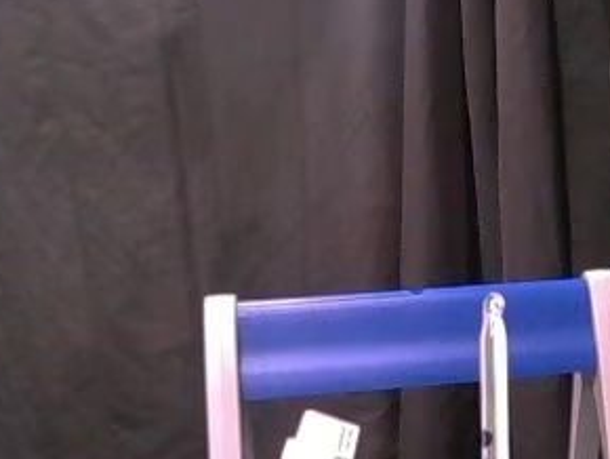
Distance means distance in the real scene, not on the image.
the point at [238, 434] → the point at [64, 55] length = 929mm
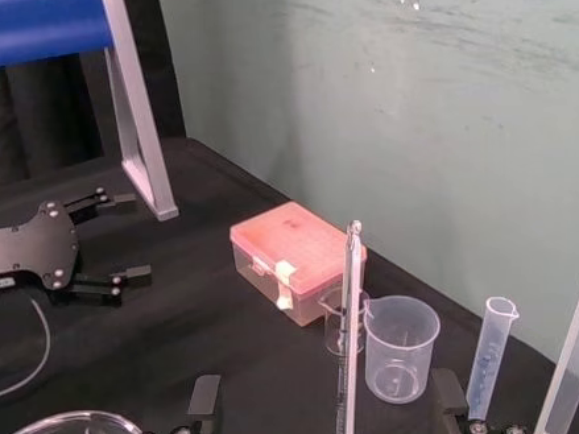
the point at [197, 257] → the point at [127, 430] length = 324mm
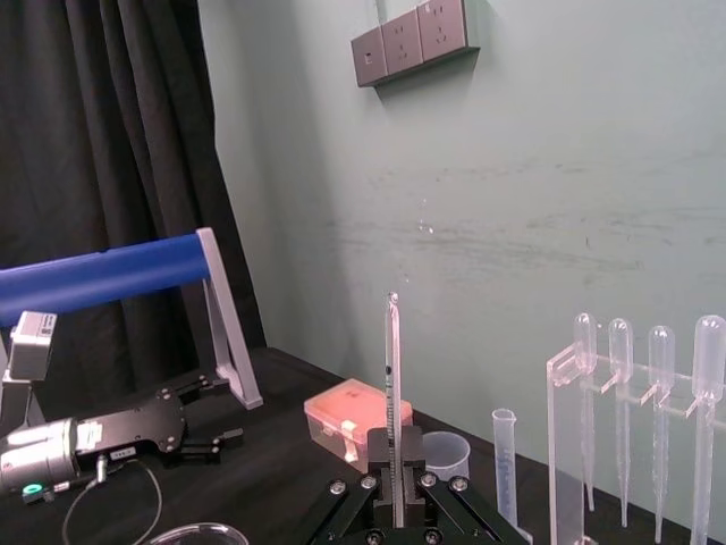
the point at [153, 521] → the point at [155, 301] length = 735mm
